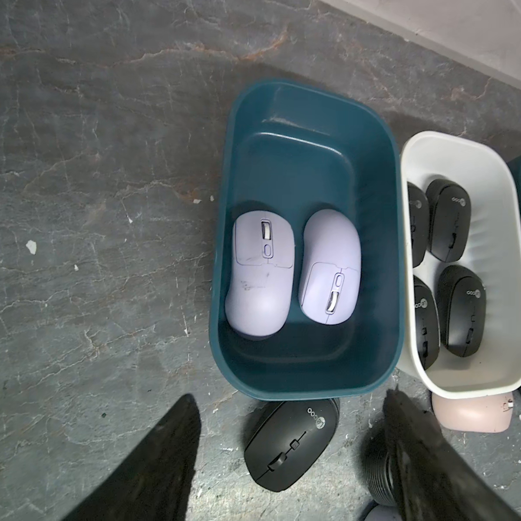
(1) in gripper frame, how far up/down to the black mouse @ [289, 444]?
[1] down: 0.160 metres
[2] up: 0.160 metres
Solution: [1]
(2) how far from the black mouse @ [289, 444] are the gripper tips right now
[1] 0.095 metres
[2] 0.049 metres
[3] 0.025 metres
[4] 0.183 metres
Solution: [4]
